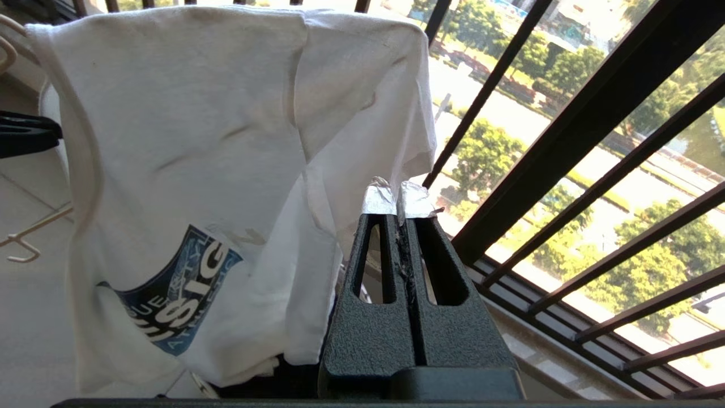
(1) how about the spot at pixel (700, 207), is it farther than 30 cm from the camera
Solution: yep
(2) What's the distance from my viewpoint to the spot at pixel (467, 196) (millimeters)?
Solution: 856 mm
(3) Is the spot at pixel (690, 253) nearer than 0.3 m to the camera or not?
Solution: nope
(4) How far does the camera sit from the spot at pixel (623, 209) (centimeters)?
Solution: 63.9 cm
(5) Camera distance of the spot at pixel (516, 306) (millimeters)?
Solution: 834 mm
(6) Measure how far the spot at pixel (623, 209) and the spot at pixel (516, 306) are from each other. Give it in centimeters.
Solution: 31.6 cm
